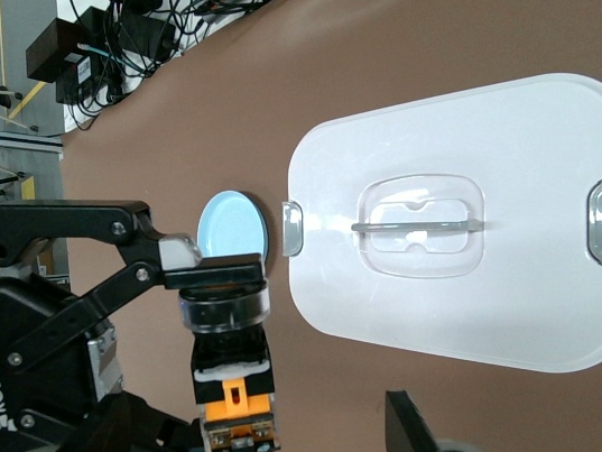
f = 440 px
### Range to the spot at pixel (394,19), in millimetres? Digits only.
598

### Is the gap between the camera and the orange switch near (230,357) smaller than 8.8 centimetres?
No

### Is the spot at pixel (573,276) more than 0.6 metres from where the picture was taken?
No

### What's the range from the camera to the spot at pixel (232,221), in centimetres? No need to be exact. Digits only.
78

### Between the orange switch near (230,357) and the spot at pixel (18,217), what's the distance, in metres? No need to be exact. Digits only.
0.09

